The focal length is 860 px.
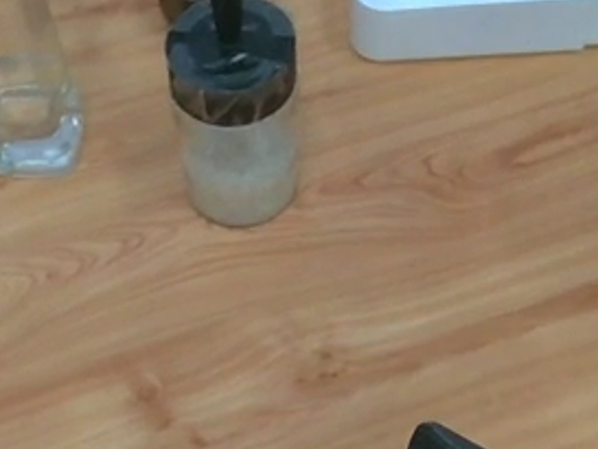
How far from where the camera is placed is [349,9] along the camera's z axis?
1.878ft

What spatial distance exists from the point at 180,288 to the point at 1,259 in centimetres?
10.7

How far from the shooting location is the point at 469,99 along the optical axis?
0.532 meters

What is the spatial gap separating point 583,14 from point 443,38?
0.077m

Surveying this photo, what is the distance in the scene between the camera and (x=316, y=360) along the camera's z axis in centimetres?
43.8

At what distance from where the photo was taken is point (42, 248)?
1.560 ft

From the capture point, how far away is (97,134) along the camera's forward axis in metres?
0.521

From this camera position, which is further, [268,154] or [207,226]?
[207,226]

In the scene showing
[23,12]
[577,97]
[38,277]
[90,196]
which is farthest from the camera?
[577,97]

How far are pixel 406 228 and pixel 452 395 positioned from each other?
0.099m

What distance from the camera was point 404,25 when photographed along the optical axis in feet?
1.709

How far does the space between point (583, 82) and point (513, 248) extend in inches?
4.91

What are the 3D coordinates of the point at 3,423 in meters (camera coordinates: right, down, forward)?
(-0.152, 0.102, 0.416)

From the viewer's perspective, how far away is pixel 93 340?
44.3cm

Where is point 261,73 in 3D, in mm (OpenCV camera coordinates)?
(-18, -67, 398)

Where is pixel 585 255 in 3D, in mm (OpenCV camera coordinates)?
(147, 18, 473)

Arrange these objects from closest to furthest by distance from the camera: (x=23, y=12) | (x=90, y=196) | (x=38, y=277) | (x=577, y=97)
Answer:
(x=23, y=12)
(x=38, y=277)
(x=90, y=196)
(x=577, y=97)

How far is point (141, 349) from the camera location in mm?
441

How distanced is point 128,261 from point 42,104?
9.9 cm

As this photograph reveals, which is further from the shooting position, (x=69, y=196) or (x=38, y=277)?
(x=69, y=196)

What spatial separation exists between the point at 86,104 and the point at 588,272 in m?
0.306

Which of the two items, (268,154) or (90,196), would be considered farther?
(90,196)

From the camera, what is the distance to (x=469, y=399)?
1.401 ft
